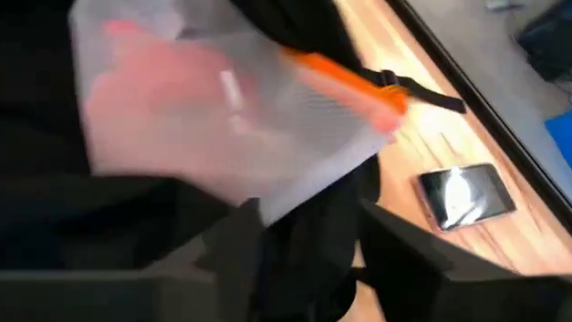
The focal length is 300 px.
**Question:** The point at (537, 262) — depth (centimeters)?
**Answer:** roughly 36.5cm

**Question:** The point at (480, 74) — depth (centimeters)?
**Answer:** roughly 215.9cm

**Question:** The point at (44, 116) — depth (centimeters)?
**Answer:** roughly 23.0cm

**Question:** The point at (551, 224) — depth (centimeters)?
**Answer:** roughly 40.6cm

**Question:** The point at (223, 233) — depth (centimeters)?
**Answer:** roughly 7.4cm

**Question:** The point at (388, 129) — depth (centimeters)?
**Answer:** roughly 15.5cm

